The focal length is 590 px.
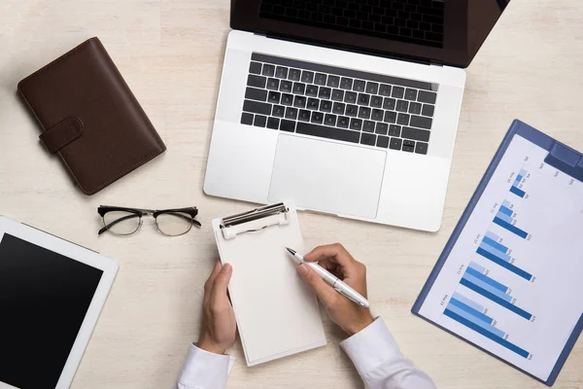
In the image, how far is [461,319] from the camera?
1.09 meters

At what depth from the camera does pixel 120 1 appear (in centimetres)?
109

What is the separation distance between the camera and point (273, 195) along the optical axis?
1.06 metres

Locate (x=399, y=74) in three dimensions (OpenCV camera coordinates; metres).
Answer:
(0.20, -0.22, 1.06)

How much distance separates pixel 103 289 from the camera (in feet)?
3.40

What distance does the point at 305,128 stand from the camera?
1058mm

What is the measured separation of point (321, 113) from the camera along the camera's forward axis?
1.06m

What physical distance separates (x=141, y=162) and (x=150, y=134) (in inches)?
2.1

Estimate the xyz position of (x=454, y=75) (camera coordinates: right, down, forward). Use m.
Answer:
(0.30, -0.22, 1.07)

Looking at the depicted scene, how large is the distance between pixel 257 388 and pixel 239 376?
0.13 feet

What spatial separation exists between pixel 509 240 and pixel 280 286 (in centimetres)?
44

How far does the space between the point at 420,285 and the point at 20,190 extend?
752 mm

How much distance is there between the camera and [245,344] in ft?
3.35

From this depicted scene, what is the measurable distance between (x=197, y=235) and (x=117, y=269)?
0.51 ft

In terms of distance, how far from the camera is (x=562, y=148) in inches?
43.7

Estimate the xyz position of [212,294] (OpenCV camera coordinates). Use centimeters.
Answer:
(-14, 17, 100)

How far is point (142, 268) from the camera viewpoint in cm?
106

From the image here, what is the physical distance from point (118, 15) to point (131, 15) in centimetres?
3
